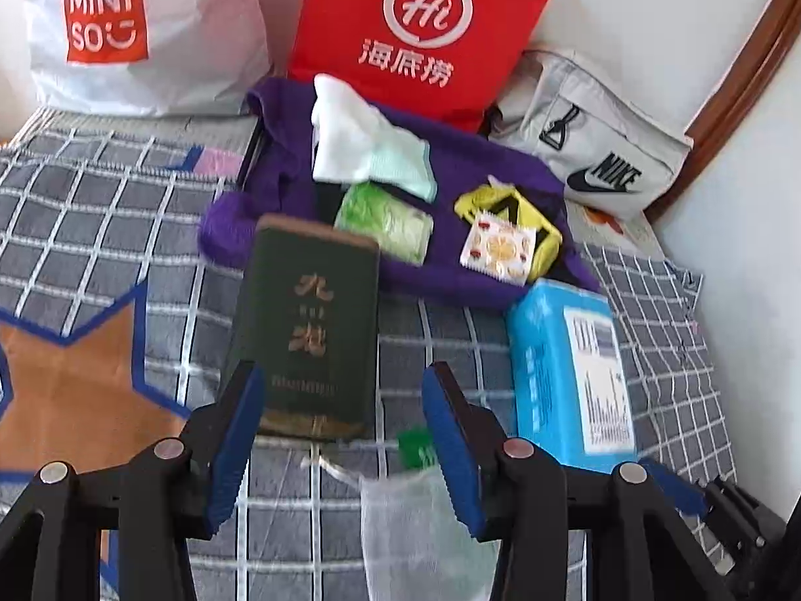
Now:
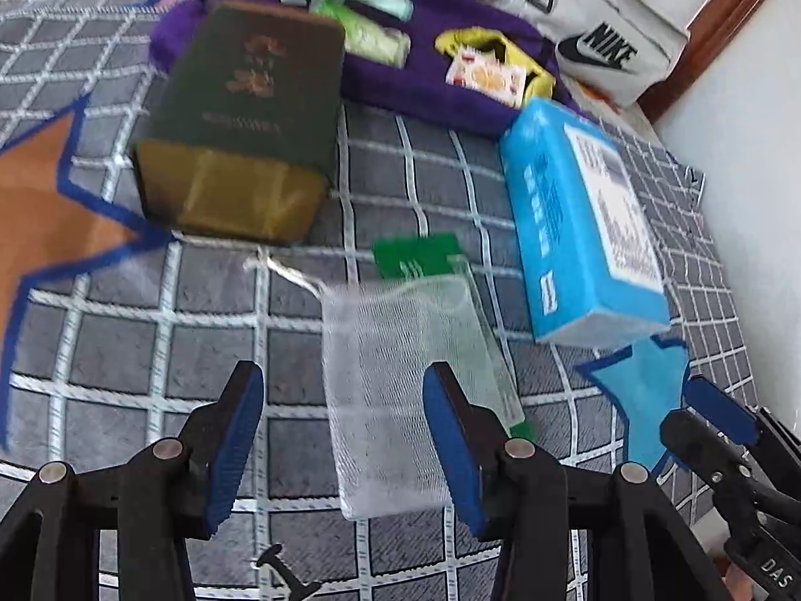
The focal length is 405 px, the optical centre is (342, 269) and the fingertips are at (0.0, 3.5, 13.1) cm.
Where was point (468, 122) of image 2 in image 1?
[481, 301]
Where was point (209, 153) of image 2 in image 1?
[277, 411]
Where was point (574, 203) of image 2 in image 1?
[563, 393]
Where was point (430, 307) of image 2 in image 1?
[440, 486]
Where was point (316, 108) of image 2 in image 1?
[360, 351]
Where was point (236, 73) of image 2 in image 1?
[295, 330]
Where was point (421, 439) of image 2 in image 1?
[430, 576]
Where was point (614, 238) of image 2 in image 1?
[594, 416]
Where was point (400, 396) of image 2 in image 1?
[415, 547]
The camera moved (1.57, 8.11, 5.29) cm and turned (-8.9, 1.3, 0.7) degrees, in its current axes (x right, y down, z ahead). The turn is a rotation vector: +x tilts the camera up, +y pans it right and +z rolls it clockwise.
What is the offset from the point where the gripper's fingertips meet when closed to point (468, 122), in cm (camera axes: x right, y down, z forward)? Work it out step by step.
Match in image 1: (481, 301)
Lens distortion: too large to triangulate
Estimated depth ≈ 26.3 cm
Right of the camera ≈ 8.9 cm
Down from the camera ≈ -10.4 cm
Offset = (right, down, depth) - fingertips = (8.9, -10.4, 26.3) - (0.0, 3.5, 13.1) = (8.9, -13.9, 13.2) cm
Would the fingertips close on that exact spot? no
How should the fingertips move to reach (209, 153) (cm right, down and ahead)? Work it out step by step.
Match in image 1: (277, 411)
Lens distortion: too large to triangulate
Estimated depth ≈ 13.5 cm
Right of the camera ≈ -4.8 cm
Down from the camera ≈ -4.2 cm
Offset = (right, down, depth) - fingertips = (-4.8, -4.2, 13.5) - (0.0, 3.5, 13.1) = (-4.8, -7.7, 0.4) cm
Would the fingertips close on that exact spot? no
